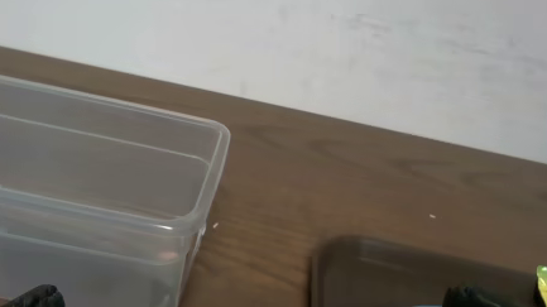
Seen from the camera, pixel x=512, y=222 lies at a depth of 0.475 meters.
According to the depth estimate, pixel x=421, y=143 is 0.606 meters from the camera.
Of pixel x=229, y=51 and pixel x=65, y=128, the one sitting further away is pixel x=229, y=51.
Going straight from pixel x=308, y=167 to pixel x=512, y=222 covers 0.238 meters.
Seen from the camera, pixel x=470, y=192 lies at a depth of 0.515 meters.
